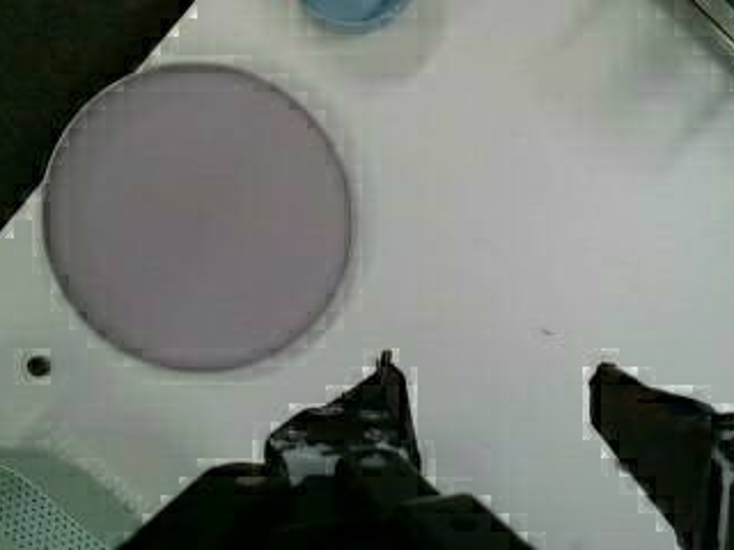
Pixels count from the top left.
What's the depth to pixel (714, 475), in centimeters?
Maybe 12.2 centimeters.
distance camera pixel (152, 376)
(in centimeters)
It's 52.6 centimeters away.
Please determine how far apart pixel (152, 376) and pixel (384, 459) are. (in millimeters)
roughly 448 millimeters
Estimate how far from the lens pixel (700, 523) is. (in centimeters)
12.7 centimeters from the camera.
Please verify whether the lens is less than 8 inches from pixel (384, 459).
yes
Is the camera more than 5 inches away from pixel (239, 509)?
no
